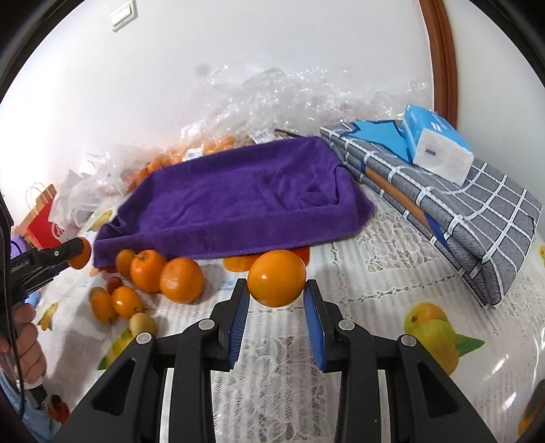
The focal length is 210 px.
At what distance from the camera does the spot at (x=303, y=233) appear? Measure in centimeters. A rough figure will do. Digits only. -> 18
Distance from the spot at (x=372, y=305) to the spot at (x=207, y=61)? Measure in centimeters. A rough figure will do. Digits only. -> 56
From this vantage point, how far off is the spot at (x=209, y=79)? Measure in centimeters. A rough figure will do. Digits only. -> 38
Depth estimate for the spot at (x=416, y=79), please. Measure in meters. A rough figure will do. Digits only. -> 0.35
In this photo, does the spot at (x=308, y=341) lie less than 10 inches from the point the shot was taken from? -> Yes.
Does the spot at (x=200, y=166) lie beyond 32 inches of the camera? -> No.
